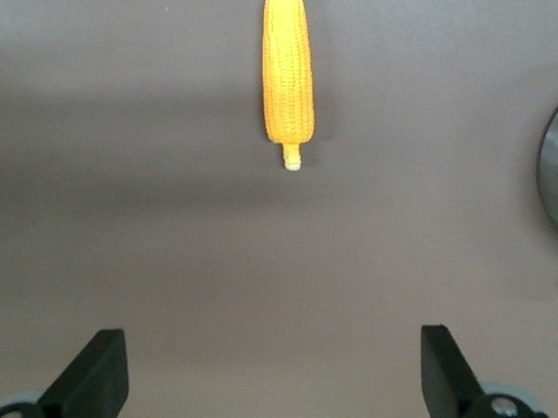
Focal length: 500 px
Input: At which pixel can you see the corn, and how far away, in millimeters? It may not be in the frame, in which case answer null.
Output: <290, 70>, 486 mm
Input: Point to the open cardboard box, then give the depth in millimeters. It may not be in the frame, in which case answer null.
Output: null
